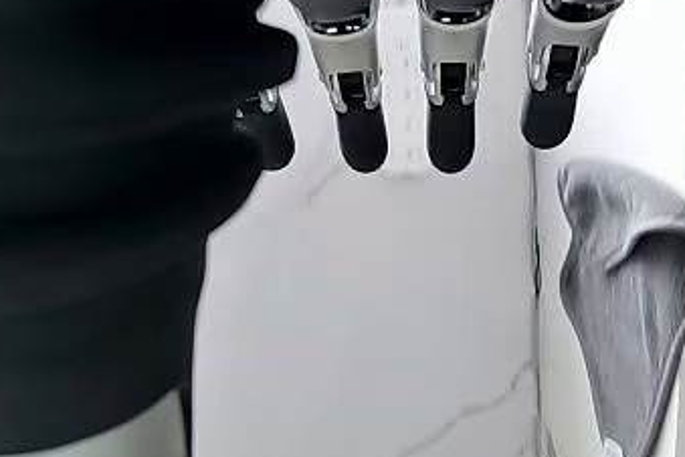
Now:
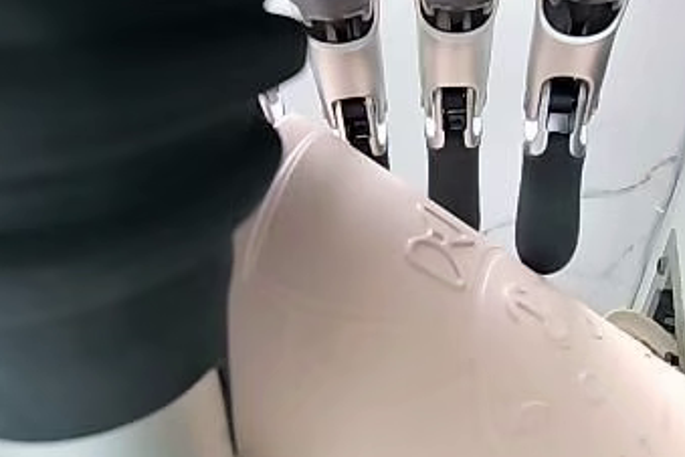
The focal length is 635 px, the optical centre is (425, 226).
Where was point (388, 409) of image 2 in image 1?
out of view
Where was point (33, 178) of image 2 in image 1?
on the gripper
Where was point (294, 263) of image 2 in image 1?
out of view
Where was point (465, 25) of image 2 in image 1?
on the gripper
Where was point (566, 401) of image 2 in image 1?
out of view
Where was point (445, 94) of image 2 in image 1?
on the gripper
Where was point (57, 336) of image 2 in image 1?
on the gripper
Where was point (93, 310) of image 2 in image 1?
on the gripper
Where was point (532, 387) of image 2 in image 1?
out of view
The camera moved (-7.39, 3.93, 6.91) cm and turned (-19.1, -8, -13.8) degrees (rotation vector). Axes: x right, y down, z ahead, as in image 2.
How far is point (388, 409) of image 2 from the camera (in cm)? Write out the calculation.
In image 1: out of view, so can't triangulate
Depth ≈ 9.6 cm
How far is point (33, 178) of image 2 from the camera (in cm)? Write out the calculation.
In image 1: it moves with the camera, so can't triangulate
Depth ≈ 5.4 cm
